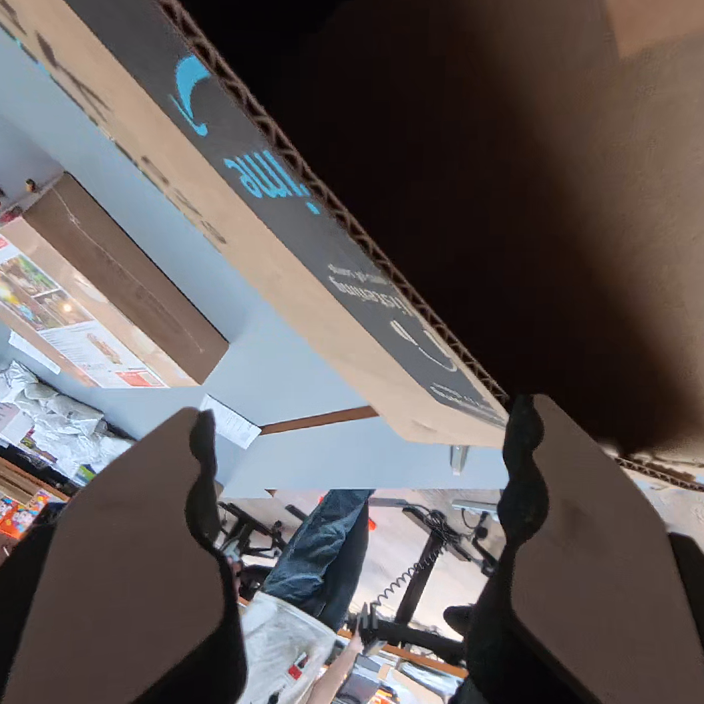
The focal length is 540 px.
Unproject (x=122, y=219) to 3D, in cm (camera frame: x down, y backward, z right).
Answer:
(-11.9, -56.6, -22.7)

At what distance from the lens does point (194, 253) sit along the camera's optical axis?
55.5 cm

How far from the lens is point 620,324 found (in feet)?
0.53

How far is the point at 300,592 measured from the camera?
5.039ft

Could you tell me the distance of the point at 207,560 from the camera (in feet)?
0.26

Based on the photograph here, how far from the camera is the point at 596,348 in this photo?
6.63 inches

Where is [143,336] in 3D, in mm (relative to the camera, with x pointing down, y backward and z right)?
(-6, -593, -225)

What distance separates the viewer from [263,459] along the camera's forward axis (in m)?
0.94

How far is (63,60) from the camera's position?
157 mm

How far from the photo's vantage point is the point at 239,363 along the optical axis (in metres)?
0.69

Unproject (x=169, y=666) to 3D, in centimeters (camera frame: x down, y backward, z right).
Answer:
(3.9, -6.1, -2.3)

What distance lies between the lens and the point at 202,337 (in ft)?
2.08
